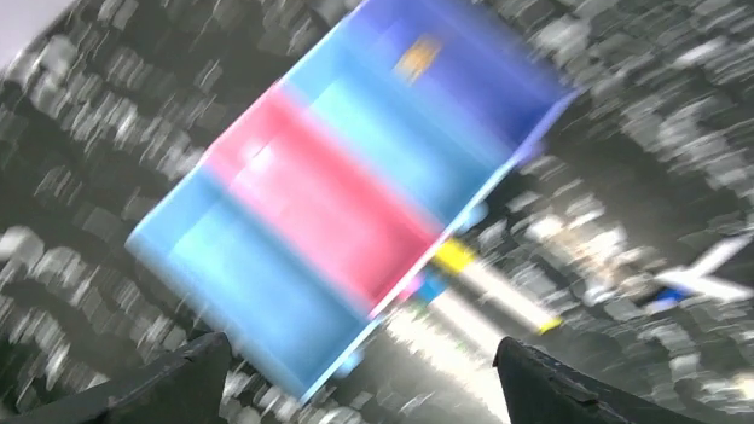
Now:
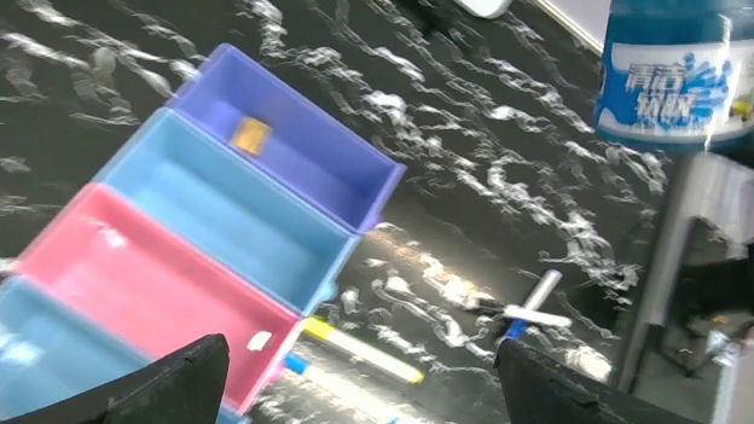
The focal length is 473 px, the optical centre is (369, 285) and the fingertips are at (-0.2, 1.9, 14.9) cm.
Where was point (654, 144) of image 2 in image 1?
out of view
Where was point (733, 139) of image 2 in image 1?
out of view
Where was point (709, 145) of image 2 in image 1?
out of view
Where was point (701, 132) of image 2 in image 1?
out of view
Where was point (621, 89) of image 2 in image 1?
out of view
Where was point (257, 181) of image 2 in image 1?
[410, 103]
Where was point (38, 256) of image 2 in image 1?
[219, 151]
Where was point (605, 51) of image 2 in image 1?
out of view
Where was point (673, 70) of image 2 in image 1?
out of view
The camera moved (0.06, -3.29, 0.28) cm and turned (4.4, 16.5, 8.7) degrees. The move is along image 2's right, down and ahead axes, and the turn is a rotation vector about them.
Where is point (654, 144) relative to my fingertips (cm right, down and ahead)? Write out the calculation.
In image 1: out of view, so can't triangulate
Depth by eye ≈ 19.8 cm
Right of the camera ≈ 12.1 cm
Down from the camera ≈ -6.0 cm
Offset = (right, down, depth) - fingertips = (12.1, -6.0, 19.8) - (-0.2, 1.9, 14.9) = (12.3, -7.9, 4.9) cm
Would the fingertips close on that exact spot? no
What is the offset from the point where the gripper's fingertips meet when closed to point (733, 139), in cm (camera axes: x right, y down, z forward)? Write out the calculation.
In image 1: out of view, so can't triangulate
Depth by eye ≈ 18.6 cm
Right of the camera ≈ 14.5 cm
Down from the camera ≈ -5.9 cm
Offset = (right, down, depth) - fingertips = (14.5, -5.9, 18.6) - (-0.2, 1.9, 14.9) = (14.7, -7.8, 3.7) cm
Would the fingertips close on that exact spot? no
